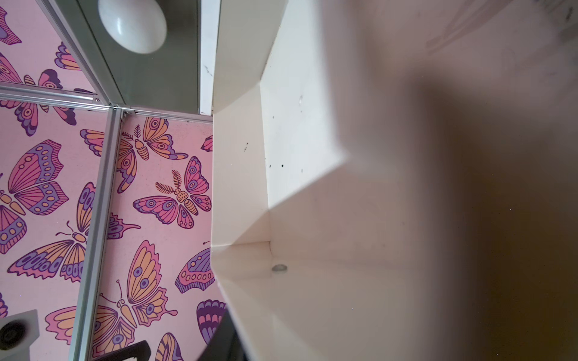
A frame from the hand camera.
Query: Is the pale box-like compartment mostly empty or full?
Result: Mostly empty
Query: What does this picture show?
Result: A close, sideways view into a pale box-like compartment with a few dark specks, beside a pink surface patterned with butterflies and moths and a white rounded object on a grey surface.
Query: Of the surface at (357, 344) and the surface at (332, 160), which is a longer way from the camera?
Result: the surface at (332, 160)
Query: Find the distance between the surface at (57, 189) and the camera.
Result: around 521 millimeters
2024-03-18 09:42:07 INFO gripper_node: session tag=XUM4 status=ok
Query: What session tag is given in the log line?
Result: The session tag is XUM4.
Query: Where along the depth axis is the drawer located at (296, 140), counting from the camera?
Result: around 147 millimeters
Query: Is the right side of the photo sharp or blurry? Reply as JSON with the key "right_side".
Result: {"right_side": "blurry"}
